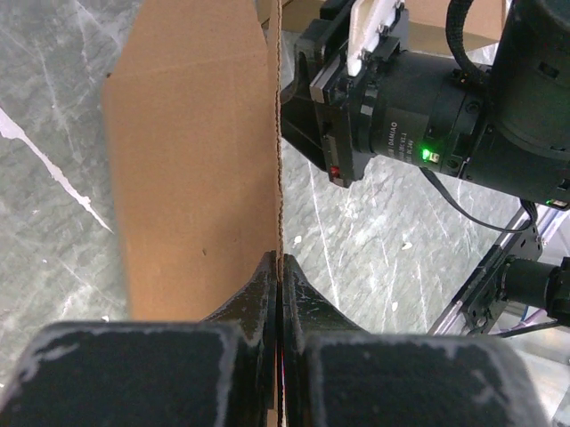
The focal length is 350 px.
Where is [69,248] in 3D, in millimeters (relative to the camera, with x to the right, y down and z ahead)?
(-145, 22, 234)

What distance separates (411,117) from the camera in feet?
0.56

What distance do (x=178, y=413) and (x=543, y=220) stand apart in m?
0.69

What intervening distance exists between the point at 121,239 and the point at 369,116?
0.619ft

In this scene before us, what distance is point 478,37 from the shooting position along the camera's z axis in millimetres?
348

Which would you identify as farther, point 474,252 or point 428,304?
point 474,252

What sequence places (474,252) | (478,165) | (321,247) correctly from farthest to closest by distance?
(474,252), (321,247), (478,165)

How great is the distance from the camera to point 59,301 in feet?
0.77

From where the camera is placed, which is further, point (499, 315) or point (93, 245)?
point (499, 315)

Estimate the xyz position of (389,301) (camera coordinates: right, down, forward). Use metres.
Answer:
(0.120, 0.097, 0.397)

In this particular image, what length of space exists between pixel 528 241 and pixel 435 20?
38.7 centimetres

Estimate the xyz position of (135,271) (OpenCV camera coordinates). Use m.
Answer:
(-0.107, 0.040, 0.250)

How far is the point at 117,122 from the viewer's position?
235 millimetres

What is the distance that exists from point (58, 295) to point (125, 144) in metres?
0.11

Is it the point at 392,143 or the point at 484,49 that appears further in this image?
the point at 484,49

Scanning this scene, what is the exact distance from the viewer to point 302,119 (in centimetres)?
23.1

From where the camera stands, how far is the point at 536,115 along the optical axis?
11.3 centimetres

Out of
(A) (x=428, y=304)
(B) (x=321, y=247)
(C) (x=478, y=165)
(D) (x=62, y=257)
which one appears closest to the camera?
(C) (x=478, y=165)

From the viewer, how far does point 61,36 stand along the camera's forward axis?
0.22m

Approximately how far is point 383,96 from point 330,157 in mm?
52

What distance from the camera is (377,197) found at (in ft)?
1.23

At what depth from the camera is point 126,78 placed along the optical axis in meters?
0.23

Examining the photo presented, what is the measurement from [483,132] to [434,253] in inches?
11.87
